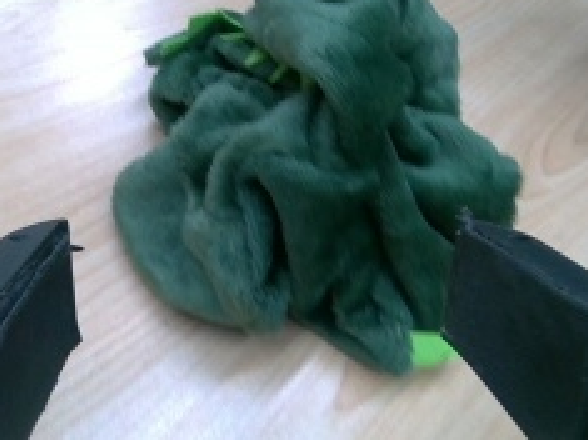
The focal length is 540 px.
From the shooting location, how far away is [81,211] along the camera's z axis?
0.219 meters

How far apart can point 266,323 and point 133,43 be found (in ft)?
0.649

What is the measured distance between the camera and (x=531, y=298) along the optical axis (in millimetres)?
84

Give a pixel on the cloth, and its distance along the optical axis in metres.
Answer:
(314, 158), 0.164 metres

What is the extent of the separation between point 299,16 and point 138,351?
0.413 ft

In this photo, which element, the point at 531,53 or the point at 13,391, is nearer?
the point at 13,391

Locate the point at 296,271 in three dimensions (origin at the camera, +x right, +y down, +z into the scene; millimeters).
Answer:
(0, 17, 180)

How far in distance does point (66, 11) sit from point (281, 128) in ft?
0.717

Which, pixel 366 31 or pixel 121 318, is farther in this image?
pixel 121 318

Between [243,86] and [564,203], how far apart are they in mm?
172

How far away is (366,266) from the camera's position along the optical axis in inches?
7.73

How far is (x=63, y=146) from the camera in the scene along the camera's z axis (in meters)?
0.240

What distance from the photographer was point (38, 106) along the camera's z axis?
0.253 metres

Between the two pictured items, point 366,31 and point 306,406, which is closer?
point 366,31

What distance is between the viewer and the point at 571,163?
1.016 ft

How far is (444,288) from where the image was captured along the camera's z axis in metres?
0.194

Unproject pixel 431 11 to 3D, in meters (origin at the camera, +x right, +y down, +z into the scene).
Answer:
(0.050, -0.078, 0.213)

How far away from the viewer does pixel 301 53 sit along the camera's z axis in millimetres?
162
